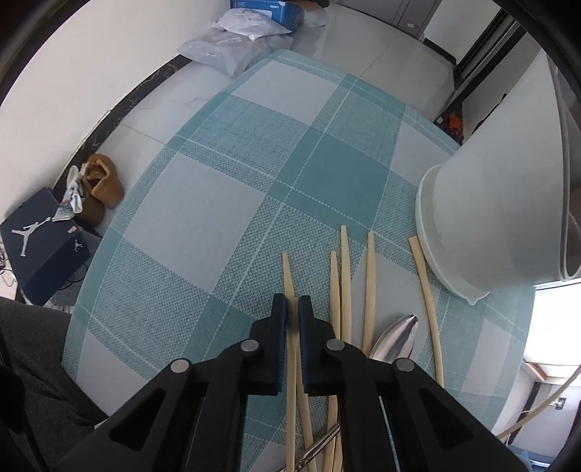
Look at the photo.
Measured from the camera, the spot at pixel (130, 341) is 11 centimeters away.
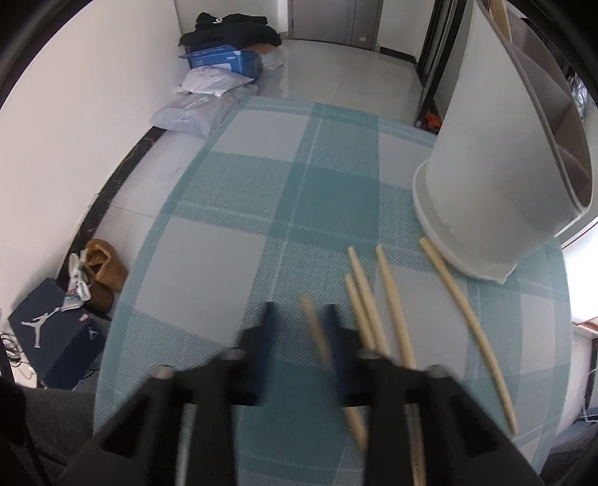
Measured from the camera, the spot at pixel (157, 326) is 12 centimeters away.
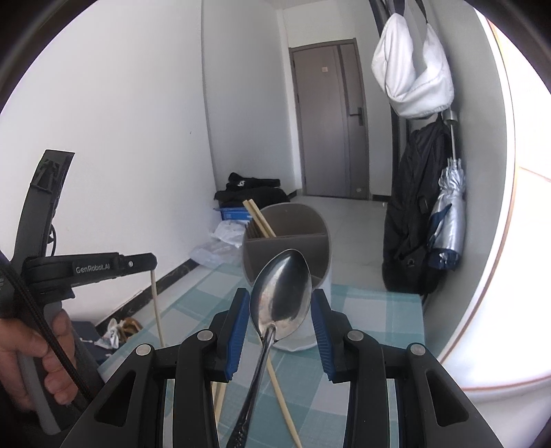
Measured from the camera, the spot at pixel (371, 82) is 171 centimeters away.
